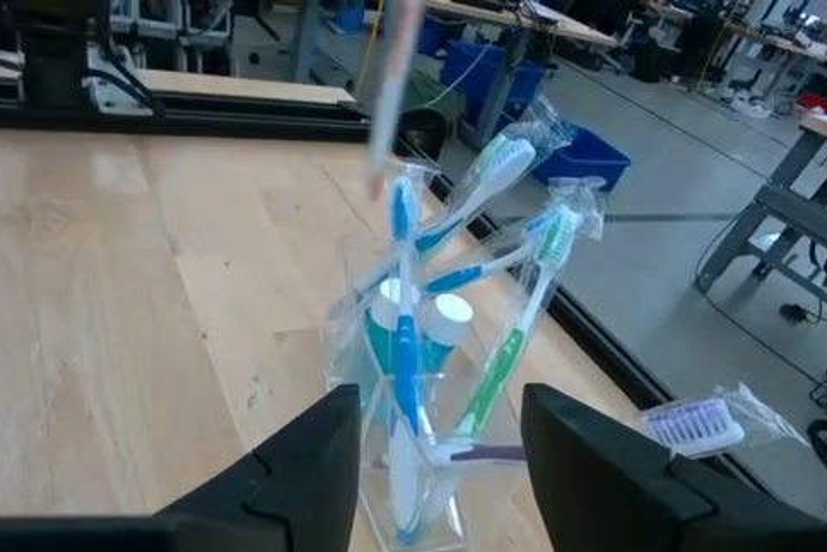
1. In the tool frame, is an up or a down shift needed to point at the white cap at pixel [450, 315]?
You'd move down.
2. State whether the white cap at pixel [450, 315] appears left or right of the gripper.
I'd say right.
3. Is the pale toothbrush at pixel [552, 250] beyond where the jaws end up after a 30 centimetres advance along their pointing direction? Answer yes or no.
no
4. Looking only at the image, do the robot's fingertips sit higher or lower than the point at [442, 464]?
The robot's fingertips are higher in the image.
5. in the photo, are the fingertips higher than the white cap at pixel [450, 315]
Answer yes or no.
No.
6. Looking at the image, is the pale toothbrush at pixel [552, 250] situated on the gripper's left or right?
Looks like right.
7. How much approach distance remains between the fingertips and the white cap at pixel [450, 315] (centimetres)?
Still 18.3 centimetres.
